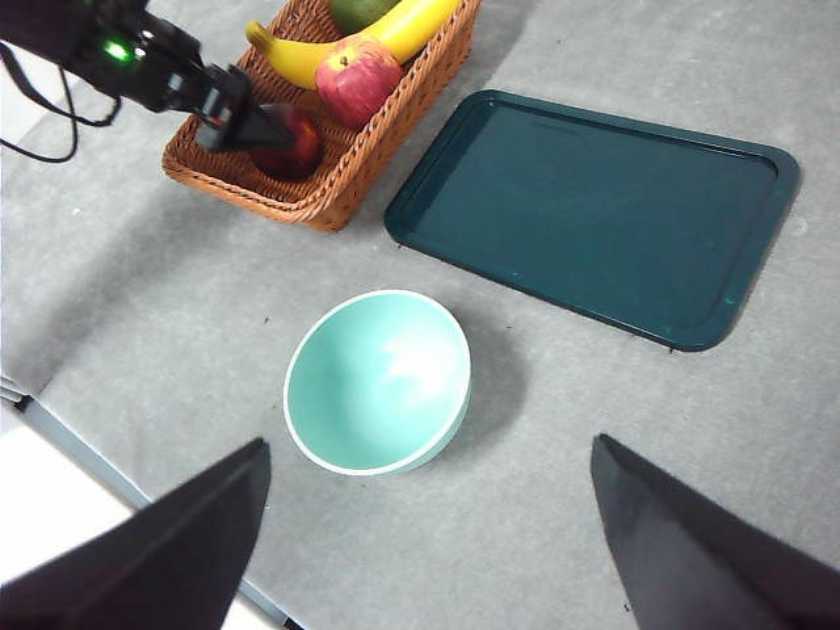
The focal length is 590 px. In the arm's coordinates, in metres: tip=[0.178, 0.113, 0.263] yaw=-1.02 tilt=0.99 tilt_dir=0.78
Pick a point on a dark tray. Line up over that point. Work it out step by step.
Dark tray: at (599, 209)
Spot straight below the gripper: (578, 605)
Error right in the picture ≈ 0.051 m
Error up in the picture ≈ 0.255 m
Picture right, in the arm's axes = (cos(yaw), sin(yaw)) = (cos(-1.02), sin(-1.02)) = (0.523, -0.852)
Picture up, in the arm's axes = (-sin(yaw), cos(yaw)) = (0.852, 0.523)
Move = error right × picture right + error up × picture up = 0.051 × (0.523, -0.852) + 0.255 × (0.852, 0.523) = (0.244, 0.090) m
New position = tip + move = (0.178, 0.113) + (0.244, 0.090) = (0.422, 0.203) m
Distance to move = √(0.244² + 0.090²) = 0.260 m
Lined up before moving (within 0.02 m)? 0.260 ≥ 0.02, so no
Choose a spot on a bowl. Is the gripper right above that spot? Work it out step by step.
Bowl: at (377, 381)
Spot straight below the gripper: (578, 605)
Error right in the picture ≈ -0.119 m
Error up in the picture ≈ 0.145 m
Picture right, in the arm's axes = (cos(yaw), sin(yaw)) = (cos(-1.02), sin(-1.02)) = (0.523, -0.852)
Picture up, in the arm's axes = (-sin(yaw), cos(yaw)) = (0.852, 0.523)
Move = error right × picture right + error up × picture up = -0.119 × (0.523, -0.852) + 0.145 × (0.852, 0.523) = (0.061, 0.177) m
New position = tip + move = (0.178, 0.113) + (0.061, 0.177) = (0.239, 0.290) m
Distance to move = √(0.061² + 0.177²) = 0.187 m
Lined up (within 0.02 m)? 0.187 ≥ 0.02, so no
